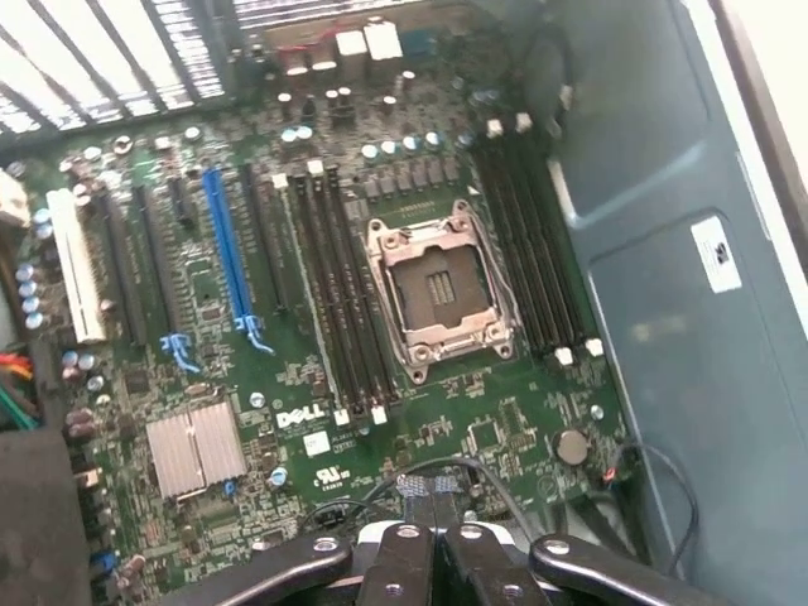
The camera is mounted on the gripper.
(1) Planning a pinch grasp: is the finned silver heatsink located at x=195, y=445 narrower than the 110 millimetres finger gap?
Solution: Yep.
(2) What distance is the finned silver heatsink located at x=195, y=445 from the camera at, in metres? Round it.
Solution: I'd say 0.27 metres.
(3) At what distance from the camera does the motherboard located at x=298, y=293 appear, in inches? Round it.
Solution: Roughly 12 inches.
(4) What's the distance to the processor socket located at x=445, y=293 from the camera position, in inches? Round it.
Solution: 12 inches from the camera.
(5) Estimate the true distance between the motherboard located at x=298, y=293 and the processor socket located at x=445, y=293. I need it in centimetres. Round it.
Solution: 9 centimetres
